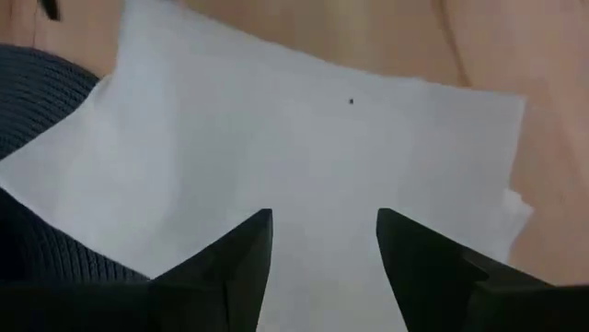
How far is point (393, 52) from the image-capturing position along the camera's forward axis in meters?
0.175

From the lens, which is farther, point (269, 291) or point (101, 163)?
point (101, 163)

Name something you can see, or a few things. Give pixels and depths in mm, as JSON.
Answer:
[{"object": "cloth", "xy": [304, 158], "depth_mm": 167}]

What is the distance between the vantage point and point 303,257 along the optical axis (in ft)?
0.506

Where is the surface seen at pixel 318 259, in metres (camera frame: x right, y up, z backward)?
(0.012, -0.047, -0.153)

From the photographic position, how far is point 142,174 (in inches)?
6.92

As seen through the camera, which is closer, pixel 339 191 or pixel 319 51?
pixel 339 191

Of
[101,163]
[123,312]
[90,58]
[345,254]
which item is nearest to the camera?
[123,312]

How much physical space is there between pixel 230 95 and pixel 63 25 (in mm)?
143

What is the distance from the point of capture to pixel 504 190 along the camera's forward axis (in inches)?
5.89

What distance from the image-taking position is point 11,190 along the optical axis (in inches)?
7.14

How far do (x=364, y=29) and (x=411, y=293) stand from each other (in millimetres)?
155

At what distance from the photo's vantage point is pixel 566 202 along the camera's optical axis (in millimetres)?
145

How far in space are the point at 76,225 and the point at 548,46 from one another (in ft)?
0.938

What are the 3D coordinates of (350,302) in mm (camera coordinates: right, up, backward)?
(27, -67, -146)

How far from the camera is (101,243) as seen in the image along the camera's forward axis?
16.7 centimetres

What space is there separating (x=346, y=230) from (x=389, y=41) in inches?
4.48

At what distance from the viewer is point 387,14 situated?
0.594 ft
